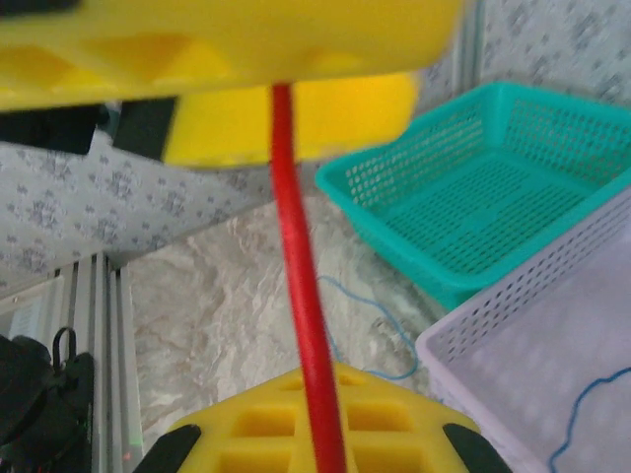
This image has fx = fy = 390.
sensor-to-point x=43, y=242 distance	59.3 centimeters.
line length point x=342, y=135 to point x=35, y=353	38.1 centimeters.
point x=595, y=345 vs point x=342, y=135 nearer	Point x=342, y=135.
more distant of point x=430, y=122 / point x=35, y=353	Point x=430, y=122.
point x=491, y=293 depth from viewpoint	33.8 centimeters.
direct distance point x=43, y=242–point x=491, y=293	63.3 centimeters.
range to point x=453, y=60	70.9 centimeters.
